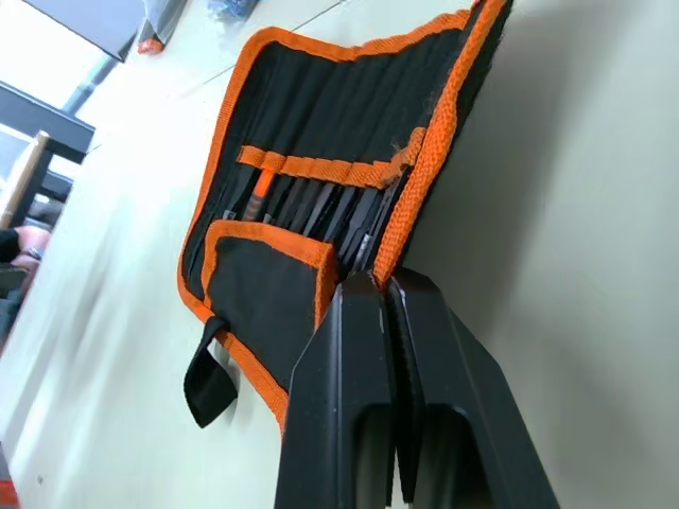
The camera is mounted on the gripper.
Q: What's nearer the camera in this picture, the spot @ (318, 207) or the spot at pixel (277, 163)?
A: The spot @ (318, 207)
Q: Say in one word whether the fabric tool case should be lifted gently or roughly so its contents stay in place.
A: Gently
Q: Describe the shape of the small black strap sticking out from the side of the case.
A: A flat, folded loop
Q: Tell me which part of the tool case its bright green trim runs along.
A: The trim isn't green but orange, and it runs along the edges of the case and its pockets.
